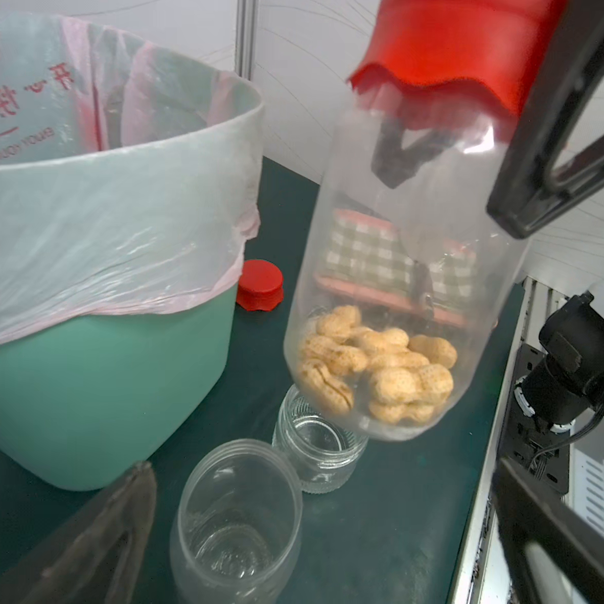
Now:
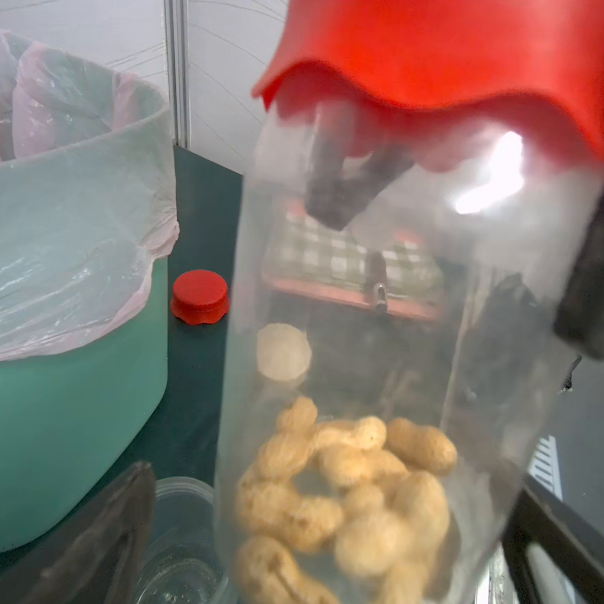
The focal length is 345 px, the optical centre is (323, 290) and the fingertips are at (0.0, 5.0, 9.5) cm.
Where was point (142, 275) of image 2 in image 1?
[235, 252]
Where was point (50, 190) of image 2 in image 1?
[177, 169]
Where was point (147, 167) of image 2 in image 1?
[245, 155]
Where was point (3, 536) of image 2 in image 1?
[84, 475]
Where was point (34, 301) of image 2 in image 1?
[153, 266]
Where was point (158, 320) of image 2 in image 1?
[230, 300]
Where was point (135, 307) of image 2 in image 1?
[230, 280]
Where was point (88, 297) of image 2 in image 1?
[192, 267]
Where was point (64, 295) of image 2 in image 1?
[175, 263]
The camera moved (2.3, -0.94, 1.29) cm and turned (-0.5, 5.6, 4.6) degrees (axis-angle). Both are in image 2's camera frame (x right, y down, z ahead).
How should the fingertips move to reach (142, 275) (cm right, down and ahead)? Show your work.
Match in image 1: (235, 252)
Lens distortion: small
Without the rotation = (235, 252) rotated by (0.5, -5.6, -4.6) degrees = (195, 257)
Disparity in x = 195 − 142 = 53 px
Pixels from centre = 195 − 323 = -128 px
Depth = (focal length × move right − pixels from centre × move ahead) / disparity = (345 × 2.3 − (-128) × 1.29) / 53 = (793.5 − (-165.12)) / 53 = 958.62 / 53 = 18.1 cm
Right of the camera = (x − centre x) × depth / focal length = (142 − 323) × 18.1 / 345 = -9.5 cm
Down from the camera = (y − centre y) × depth / focal length = (275 − 290) × 18.1 / 345 = -0.8 cm
From the fingertips = (right, down, depth) − fingertips = (-9.5, -0.8, 18.1) − (0.0, 5.0, 9.5) = (-9.5, -5.8, 8.6) cm
Between the fingers? no
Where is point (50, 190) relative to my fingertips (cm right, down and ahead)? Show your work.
Match in image 1: (177, 169)
Lens distortion: small
Without the rotation = (177, 169) rotated by (0.5, -5.6, -4.6) degrees = (125, 174)
Disparity in x = 125 − 50 = 75 px
Pixels from centre = 125 − 323 = -198 px
Depth = (focal length × move right − pixels from centre × move ahead) / disparity = (345 × 2.3 − (-198) × 1.29) / 75 = (793.5 − (-255.42)) / 75 = 1048.92 / 75 = 14.0 cm
Right of the camera ≈ -11.1 cm
Down from the camera ≈ -3.8 cm
From the fingertips = (right, down, depth) − fingertips = (-11.1, -3.8, 14.0) − (0.0, 5.0, 9.5) = (-11.1, -8.8, 4.5) cm
Between the fingers? no
